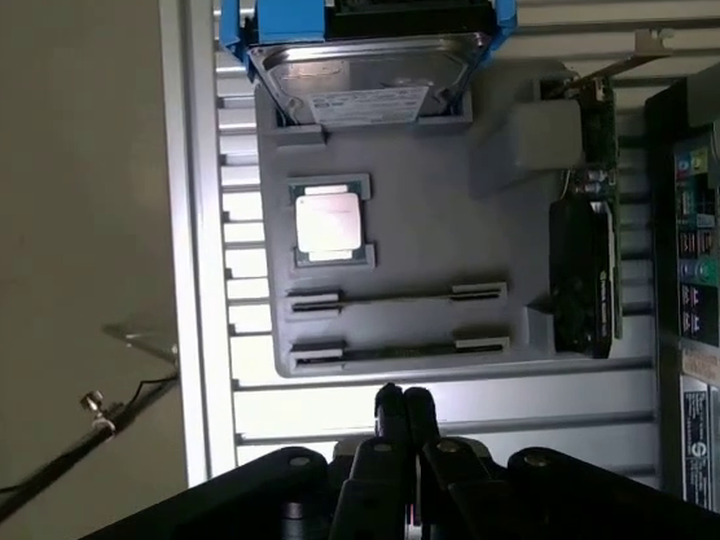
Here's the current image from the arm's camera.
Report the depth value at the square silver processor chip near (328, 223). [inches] 13.3 inches
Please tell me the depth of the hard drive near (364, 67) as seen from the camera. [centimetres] 22.1 centimetres
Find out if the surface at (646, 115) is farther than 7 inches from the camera Yes
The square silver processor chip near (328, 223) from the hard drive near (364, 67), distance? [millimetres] 132 millimetres
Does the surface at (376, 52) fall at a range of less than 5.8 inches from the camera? No
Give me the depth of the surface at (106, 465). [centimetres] 126.6 centimetres
